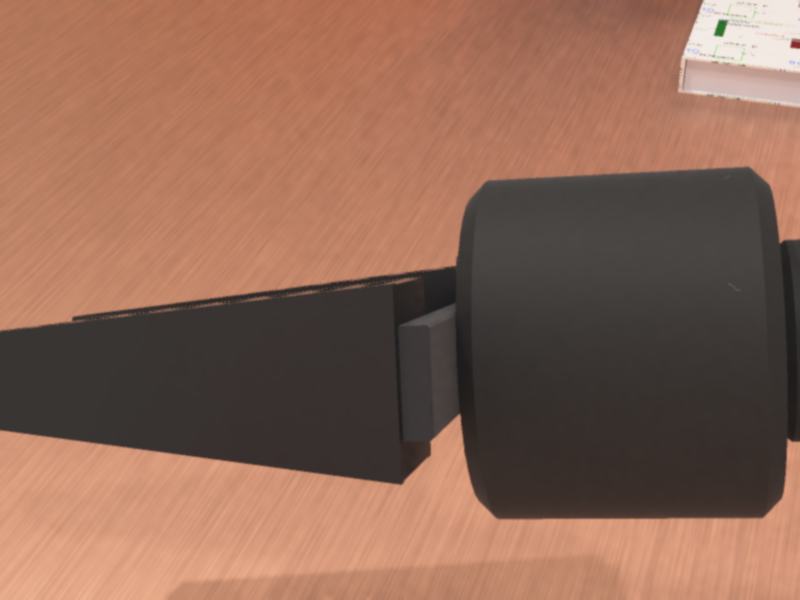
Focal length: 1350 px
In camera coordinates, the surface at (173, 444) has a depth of 26 cm.
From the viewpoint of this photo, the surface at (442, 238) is 55 cm away.
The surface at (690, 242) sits 26 cm from the camera.
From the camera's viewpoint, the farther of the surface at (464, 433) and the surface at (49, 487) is the surface at (49, 487).
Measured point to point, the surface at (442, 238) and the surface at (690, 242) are 29 cm apart.
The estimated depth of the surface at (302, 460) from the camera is 25 cm.
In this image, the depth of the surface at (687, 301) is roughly 26 cm.
